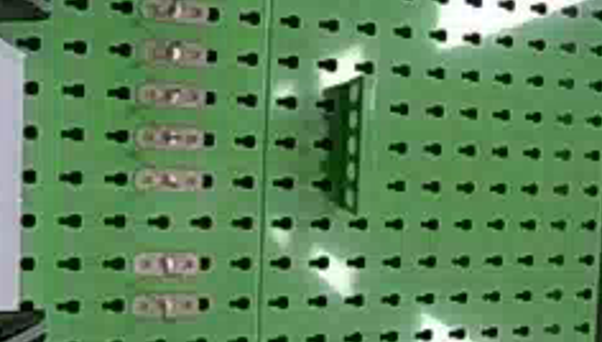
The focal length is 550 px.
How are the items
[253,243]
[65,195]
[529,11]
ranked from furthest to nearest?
[529,11] > [253,243] > [65,195]

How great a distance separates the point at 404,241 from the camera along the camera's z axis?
804mm

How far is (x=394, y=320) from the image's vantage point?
806 millimetres

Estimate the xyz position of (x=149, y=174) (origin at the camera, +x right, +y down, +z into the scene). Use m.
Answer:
(-0.198, 0.005, 0.713)

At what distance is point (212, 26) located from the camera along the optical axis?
2.388 ft

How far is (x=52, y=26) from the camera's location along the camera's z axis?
2.238 ft

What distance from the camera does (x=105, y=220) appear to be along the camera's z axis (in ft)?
2.372

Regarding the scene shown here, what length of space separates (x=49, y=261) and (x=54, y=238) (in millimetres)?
30

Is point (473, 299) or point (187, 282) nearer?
point (187, 282)

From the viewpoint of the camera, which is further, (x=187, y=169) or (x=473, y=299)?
(x=473, y=299)

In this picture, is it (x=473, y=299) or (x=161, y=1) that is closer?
(x=161, y=1)

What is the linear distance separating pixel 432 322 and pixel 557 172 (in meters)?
0.304

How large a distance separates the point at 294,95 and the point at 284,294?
10.83 inches

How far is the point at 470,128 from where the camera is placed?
0.821 meters

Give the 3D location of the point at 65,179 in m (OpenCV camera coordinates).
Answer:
(-0.310, 0.012, 0.715)

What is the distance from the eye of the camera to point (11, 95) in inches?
24.71

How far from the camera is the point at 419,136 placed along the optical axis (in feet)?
2.633

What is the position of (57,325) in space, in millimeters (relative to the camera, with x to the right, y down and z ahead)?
(-312, 198, 698)

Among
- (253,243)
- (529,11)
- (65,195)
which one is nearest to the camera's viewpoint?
(65,195)

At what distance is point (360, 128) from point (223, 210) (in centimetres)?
21.4

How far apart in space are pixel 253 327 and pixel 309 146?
0.857 ft

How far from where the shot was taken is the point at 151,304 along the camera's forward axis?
72.2 centimetres

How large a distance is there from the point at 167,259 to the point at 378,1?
0.460 m
